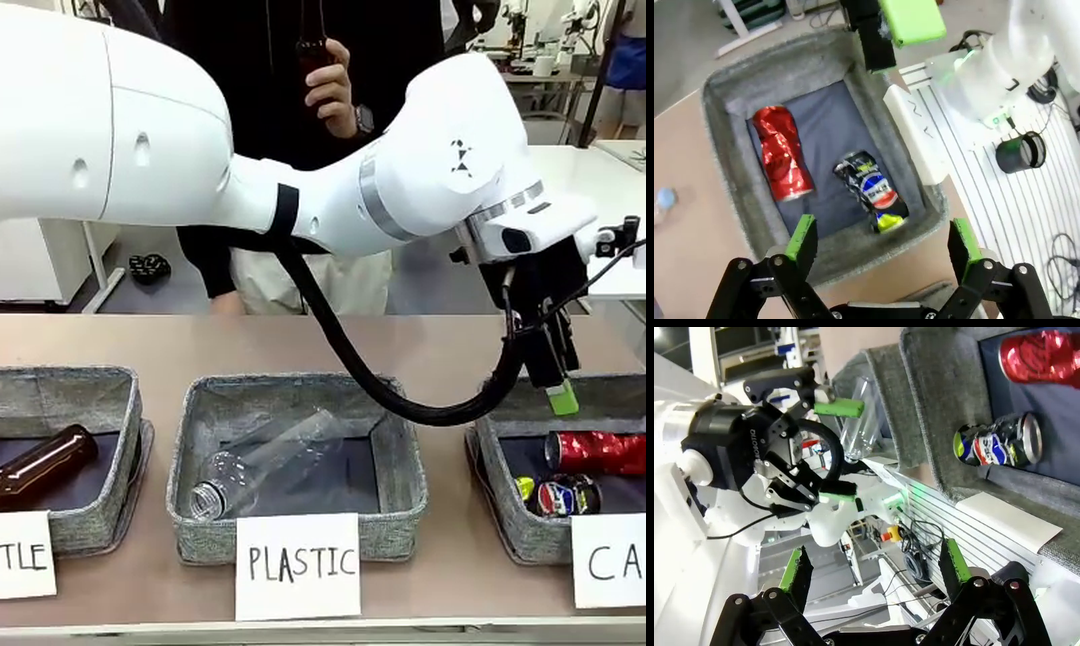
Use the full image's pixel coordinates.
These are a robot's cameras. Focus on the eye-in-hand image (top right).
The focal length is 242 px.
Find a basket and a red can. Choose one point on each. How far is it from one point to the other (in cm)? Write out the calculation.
Basket: pixel (788, 67), depth ≈ 32.2 cm
Red can: pixel (783, 154), depth ≈ 28.9 cm
Difference across the image ≈ 13.0 cm
Depth difference = 32.2 - 28.9 = 3.3 cm
Straight-line distance = √(difference across the image² + depth difference²) = √(13.0² + 3.3²) = 13.4 cm
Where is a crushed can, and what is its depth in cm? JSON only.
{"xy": [871, 189], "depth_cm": 29.0}
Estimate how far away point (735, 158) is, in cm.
29.3
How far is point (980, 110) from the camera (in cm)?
46.4
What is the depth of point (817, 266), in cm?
28.5
